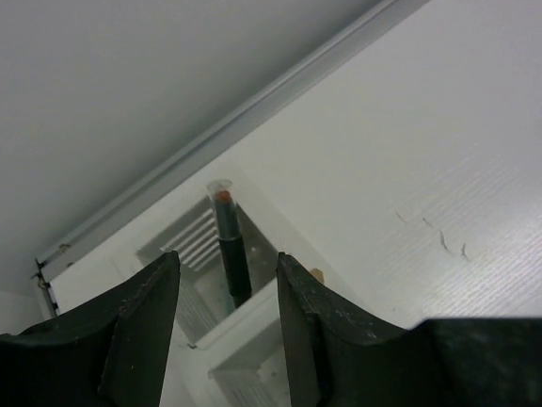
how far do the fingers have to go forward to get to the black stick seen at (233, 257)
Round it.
roughly 6 cm
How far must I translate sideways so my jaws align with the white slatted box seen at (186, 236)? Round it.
3 cm left
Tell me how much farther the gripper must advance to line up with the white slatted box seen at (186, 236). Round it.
roughly 8 cm
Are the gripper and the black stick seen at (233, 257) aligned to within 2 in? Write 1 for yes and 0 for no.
0
